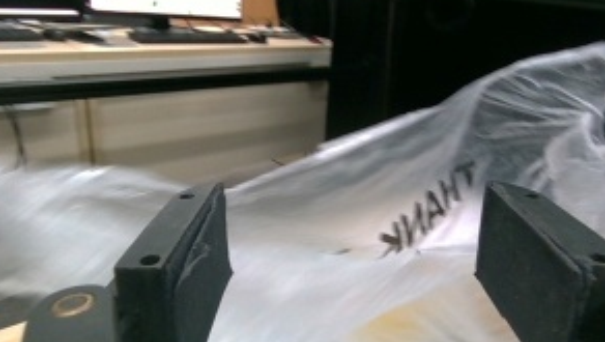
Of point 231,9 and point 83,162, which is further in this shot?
point 231,9

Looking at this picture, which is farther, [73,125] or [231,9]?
[231,9]

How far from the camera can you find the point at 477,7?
146.0 centimetres

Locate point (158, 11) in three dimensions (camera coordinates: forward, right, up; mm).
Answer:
(1752, -552, 611)

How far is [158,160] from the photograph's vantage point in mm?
1619

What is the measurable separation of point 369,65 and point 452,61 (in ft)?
0.951

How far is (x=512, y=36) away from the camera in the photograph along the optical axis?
1375 millimetres

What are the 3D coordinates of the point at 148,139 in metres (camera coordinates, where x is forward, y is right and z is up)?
(1.567, -0.532, 0.106)

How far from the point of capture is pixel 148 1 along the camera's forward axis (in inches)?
67.52

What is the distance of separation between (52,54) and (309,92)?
0.993 metres

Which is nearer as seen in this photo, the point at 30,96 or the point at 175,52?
the point at 30,96

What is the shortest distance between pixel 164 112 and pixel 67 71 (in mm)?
384

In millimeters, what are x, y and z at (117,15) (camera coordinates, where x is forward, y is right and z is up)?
(1668, -677, 567)

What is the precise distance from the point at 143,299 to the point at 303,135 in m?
1.917

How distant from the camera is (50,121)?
1.335m

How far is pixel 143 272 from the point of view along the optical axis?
0.068 metres

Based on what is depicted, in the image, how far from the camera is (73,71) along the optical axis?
1236 mm

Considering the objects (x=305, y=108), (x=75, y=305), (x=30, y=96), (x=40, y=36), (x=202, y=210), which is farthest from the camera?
(x=305, y=108)

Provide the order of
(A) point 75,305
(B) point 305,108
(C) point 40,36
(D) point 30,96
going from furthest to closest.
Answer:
1. (B) point 305,108
2. (C) point 40,36
3. (D) point 30,96
4. (A) point 75,305

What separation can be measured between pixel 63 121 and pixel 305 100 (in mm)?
928

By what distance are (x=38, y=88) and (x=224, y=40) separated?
925mm

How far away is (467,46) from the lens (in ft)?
4.951

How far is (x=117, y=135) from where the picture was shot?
1.496 metres
